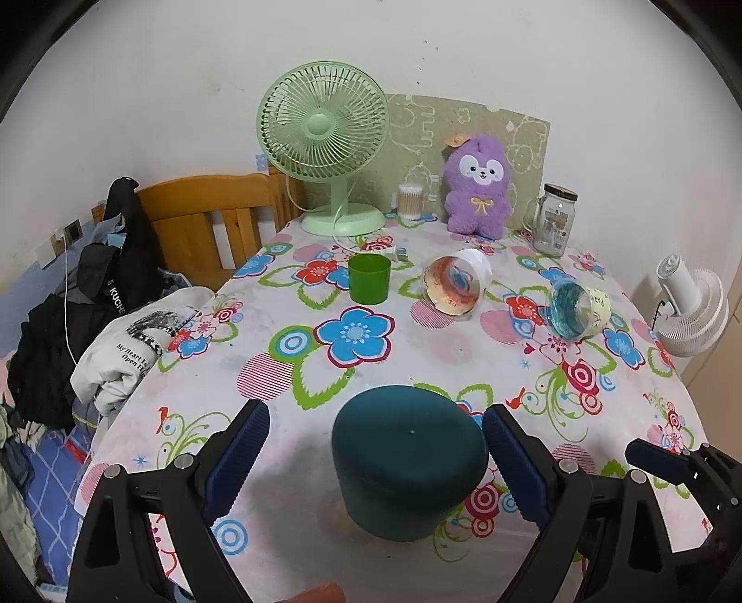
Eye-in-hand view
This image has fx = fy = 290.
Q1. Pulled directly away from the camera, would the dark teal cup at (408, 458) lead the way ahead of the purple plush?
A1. no

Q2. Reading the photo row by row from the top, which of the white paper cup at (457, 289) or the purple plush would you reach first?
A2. the purple plush

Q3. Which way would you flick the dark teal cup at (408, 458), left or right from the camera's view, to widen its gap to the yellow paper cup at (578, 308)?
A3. left

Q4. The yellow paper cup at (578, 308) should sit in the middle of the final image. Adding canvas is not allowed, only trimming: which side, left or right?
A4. left

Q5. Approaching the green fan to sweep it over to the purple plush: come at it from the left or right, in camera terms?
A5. left

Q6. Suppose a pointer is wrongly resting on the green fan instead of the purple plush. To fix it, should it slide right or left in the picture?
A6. right

